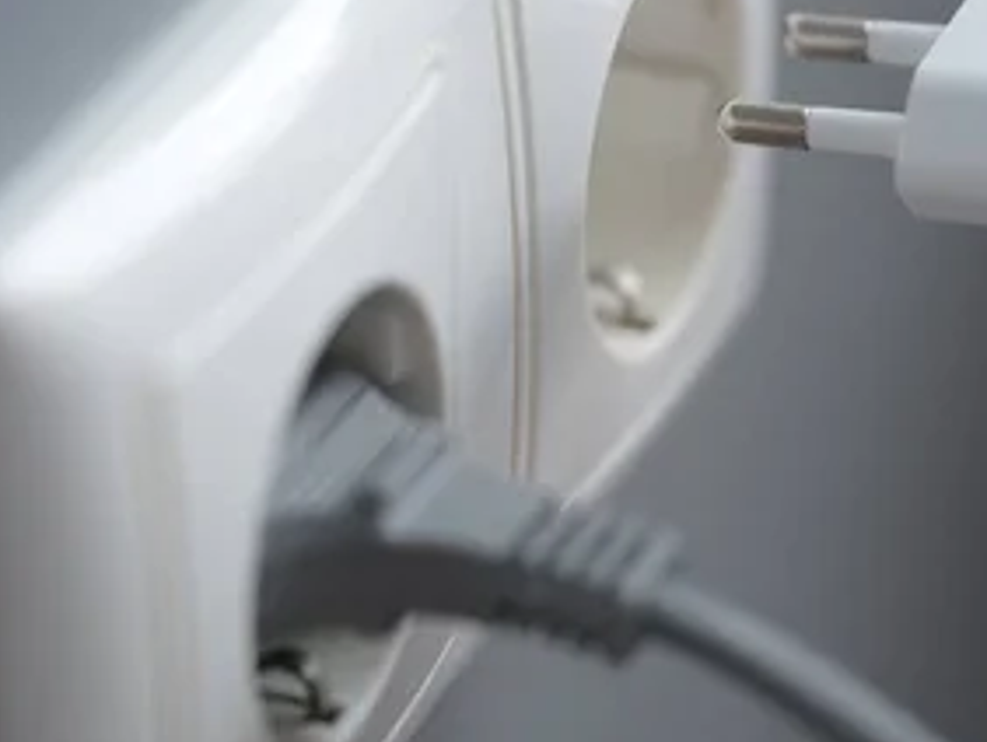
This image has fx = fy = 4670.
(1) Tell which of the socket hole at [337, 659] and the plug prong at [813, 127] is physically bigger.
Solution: The socket hole.
